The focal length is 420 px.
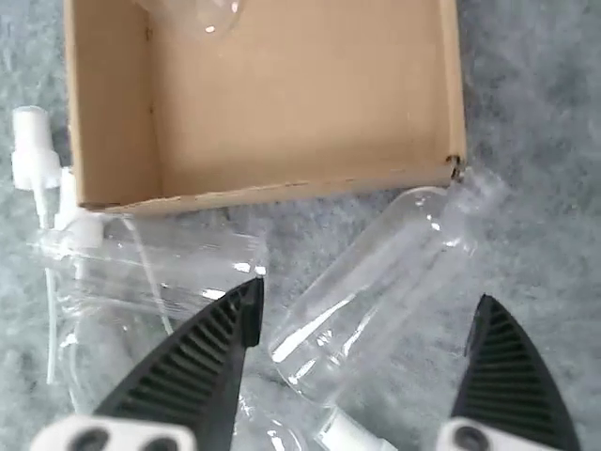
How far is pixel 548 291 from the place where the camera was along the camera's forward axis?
0.578 ft

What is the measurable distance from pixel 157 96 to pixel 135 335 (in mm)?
136

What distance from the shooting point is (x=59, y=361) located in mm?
246

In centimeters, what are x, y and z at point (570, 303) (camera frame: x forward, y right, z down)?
(17.4, 10.7, 3.2)

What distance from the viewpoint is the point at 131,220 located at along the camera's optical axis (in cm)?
23.6

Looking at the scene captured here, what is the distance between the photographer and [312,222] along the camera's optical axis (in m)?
0.207

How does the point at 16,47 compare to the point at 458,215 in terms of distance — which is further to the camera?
the point at 16,47

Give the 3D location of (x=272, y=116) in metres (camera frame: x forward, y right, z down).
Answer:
(0.227, -0.019, -0.059)

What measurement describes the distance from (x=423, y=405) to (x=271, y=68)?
183mm

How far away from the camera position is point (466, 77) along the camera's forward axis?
189 millimetres

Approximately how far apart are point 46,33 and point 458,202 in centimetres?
26.8

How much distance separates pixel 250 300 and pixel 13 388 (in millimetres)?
227

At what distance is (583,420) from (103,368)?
0.235 meters

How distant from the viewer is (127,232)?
0.776 feet

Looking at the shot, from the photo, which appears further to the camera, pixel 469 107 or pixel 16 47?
pixel 16 47

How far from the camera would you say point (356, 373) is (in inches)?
7.84

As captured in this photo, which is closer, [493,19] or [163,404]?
[163,404]

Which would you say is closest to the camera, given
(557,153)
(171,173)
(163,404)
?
(163,404)

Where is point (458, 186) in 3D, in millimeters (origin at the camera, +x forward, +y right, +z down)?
(188, 66, -18)

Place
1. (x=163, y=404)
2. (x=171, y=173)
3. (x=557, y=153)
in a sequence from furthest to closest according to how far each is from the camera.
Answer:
(x=171, y=173), (x=557, y=153), (x=163, y=404)

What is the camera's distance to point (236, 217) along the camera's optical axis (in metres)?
0.219

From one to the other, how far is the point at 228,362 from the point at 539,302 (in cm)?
13.8

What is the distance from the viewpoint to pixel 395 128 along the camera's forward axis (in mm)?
206
